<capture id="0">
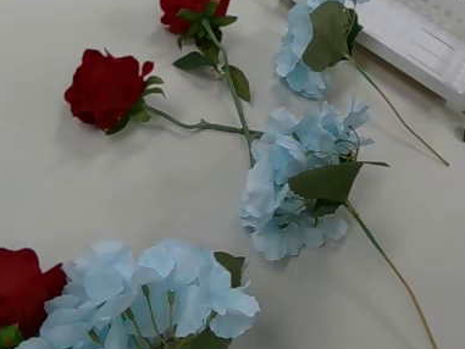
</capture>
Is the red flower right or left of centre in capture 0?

Left.

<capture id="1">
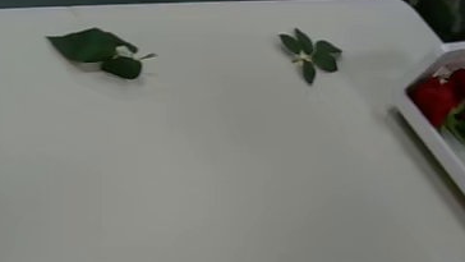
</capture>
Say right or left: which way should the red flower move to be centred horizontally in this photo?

Left.

